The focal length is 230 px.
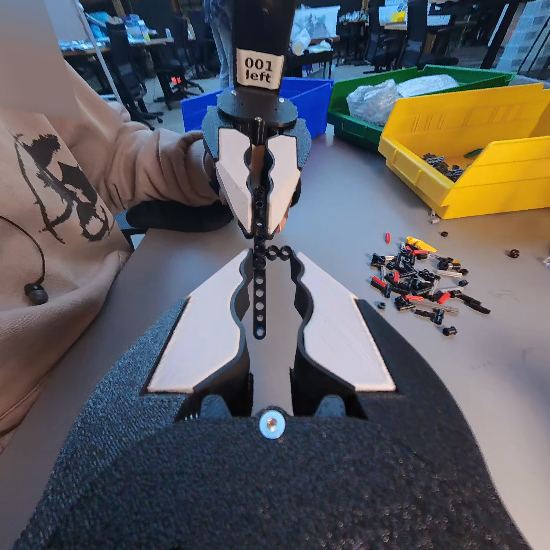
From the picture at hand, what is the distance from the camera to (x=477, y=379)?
18.1 centimetres

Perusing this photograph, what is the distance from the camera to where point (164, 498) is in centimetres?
4.1

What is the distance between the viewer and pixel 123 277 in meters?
0.282

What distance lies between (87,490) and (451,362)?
0.771ft

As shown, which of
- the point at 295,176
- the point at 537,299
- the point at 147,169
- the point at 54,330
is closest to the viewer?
the point at 295,176

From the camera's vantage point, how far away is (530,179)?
10.87 inches

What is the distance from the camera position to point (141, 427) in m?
0.054

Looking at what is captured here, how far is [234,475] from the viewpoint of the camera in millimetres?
44

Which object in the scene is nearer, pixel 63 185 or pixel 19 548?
pixel 19 548

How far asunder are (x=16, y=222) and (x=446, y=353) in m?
0.374

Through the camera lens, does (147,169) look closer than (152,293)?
No

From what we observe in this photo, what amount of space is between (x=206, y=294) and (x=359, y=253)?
0.232m

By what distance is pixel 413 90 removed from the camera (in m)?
0.486

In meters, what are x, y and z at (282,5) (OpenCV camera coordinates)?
(0.005, -0.184, 0.158)

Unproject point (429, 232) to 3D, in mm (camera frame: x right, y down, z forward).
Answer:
(202, -55, 303)

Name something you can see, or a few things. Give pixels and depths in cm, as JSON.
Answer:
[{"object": "blue bin", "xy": [303, 95], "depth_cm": 45.0}, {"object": "green bin", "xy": [372, 119], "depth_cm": 45.1}]

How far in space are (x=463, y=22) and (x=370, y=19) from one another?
3.854 ft

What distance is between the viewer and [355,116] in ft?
1.607
